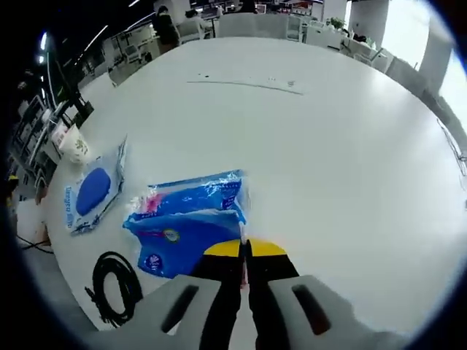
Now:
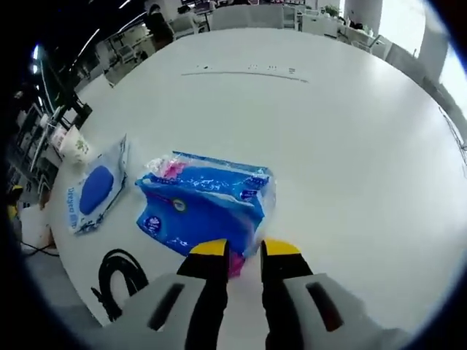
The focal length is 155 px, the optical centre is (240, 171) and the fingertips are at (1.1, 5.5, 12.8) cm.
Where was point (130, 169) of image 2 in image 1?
[127, 174]
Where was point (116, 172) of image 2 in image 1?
[113, 176]
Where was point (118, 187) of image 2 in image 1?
[115, 191]
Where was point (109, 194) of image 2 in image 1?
[106, 197]
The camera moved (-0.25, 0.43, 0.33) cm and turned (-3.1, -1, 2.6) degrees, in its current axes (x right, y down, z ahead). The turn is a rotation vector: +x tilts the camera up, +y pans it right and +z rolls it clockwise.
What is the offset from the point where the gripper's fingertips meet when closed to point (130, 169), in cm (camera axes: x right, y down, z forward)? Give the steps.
Same point in image 1: (127, 174)
Lens distortion: too large to triangulate
Estimated depth ≈ 19.1 cm
Right of the camera ≈ -16.6 cm
Down from the camera ≈ -0.1 cm
From the fingertips = (right, down, depth) − fingertips = (-16.6, -0.1, 19.1) − (1.1, 5.5, 12.8) = (-17.7, -5.6, 6.3) cm
If I closed now, would that point be between the fingertips? no
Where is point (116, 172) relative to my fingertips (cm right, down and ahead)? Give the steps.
Same point in image 1: (113, 176)
Lens distortion: too large to triangulate
Estimated depth ≈ 18.1 cm
Right of the camera ≈ -19.0 cm
Down from the camera ≈ 0.2 cm
From the fingertips = (right, down, depth) − fingertips = (-19.0, 0.2, 18.1) − (1.1, 5.5, 12.8) = (-20.1, -5.3, 5.3) cm
If I closed now, would that point be between the fingertips? no
